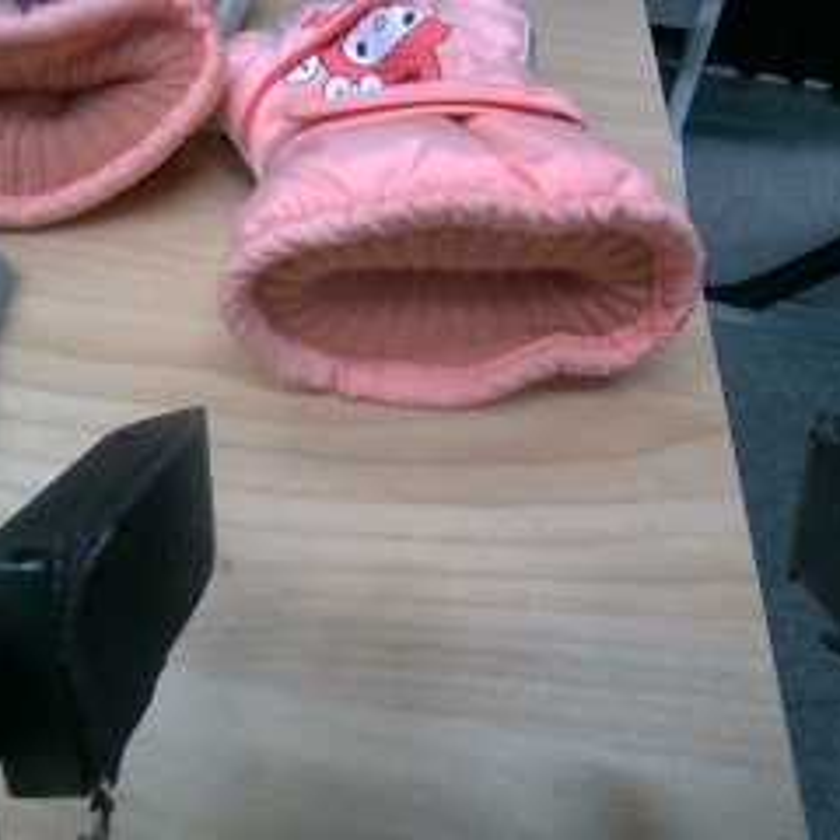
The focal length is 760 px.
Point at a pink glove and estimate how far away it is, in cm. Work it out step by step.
Pixel: (467, 257)
Edges: (246, 203), (666, 203)
Size in the image = 666 - 246 = 420 px
Physical size: about 8.1 cm
Depth = focal length * physical size / size in the image = 760 * 8.1 / 420 = 14.7 cm
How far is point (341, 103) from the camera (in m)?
0.171
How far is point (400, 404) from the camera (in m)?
0.171
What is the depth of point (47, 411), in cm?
16.3
